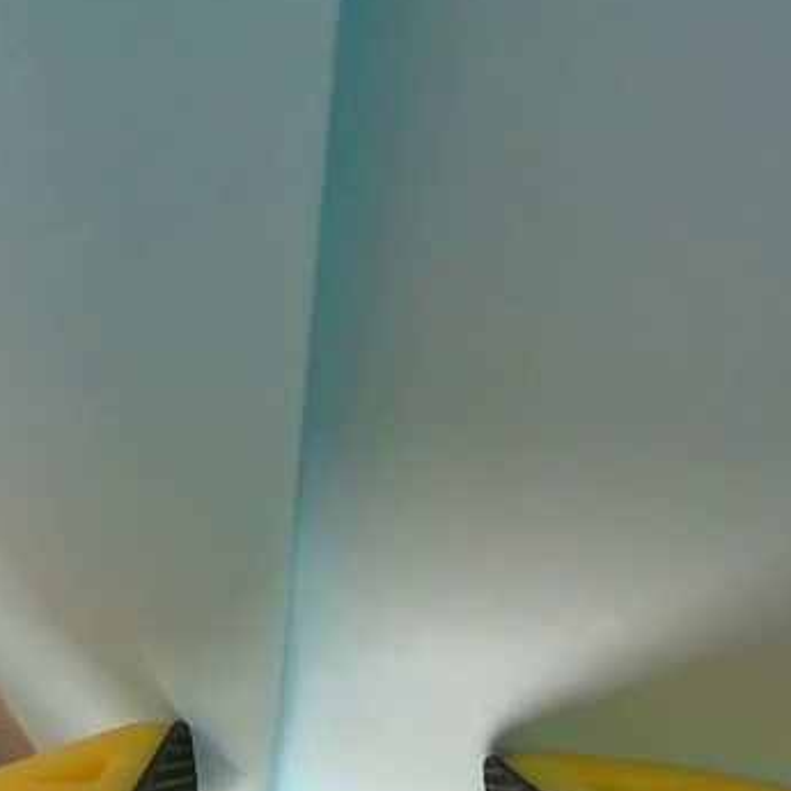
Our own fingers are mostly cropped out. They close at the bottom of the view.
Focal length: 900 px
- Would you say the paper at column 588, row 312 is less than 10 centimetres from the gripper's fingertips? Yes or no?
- Yes
